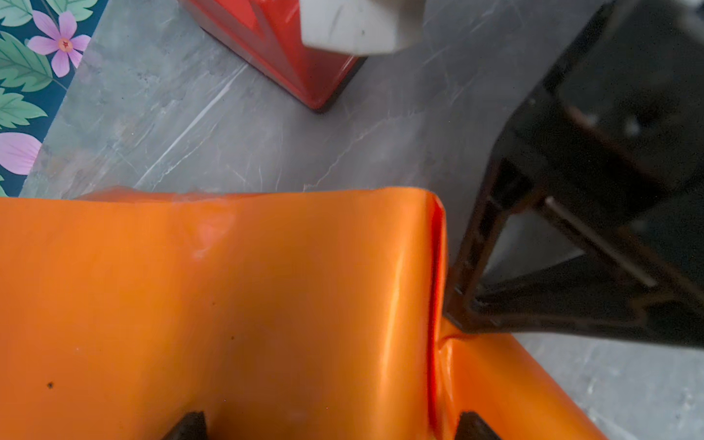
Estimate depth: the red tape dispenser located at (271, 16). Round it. 0.15 m
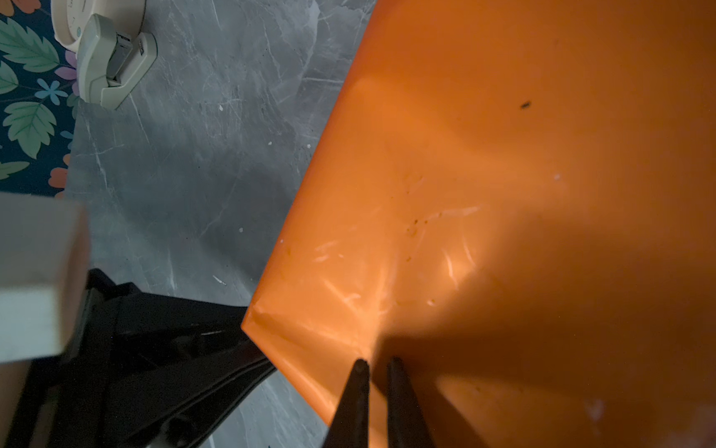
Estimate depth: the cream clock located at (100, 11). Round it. 0.29 m
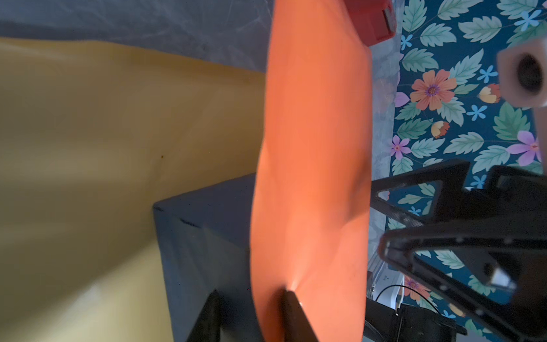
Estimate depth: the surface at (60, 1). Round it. 0.07 m
